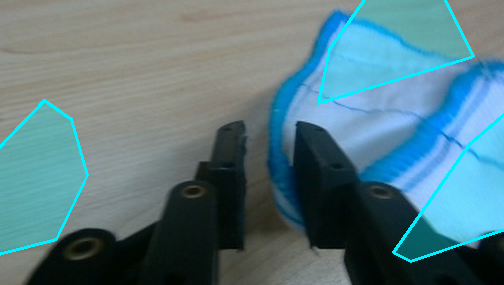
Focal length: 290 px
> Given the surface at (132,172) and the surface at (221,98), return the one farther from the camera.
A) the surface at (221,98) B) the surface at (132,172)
A)
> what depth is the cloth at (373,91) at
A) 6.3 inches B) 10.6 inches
A)
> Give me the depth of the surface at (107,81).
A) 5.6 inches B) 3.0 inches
A)
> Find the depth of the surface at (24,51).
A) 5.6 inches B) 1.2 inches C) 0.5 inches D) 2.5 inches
A)
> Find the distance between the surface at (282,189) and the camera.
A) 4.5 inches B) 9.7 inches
A)
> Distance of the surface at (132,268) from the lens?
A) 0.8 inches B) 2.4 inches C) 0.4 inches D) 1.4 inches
B)
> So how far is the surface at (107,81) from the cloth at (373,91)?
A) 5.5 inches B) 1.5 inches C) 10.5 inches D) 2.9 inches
A)
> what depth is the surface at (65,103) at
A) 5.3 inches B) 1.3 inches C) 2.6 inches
A)
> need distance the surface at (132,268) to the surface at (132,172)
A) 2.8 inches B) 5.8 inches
A)
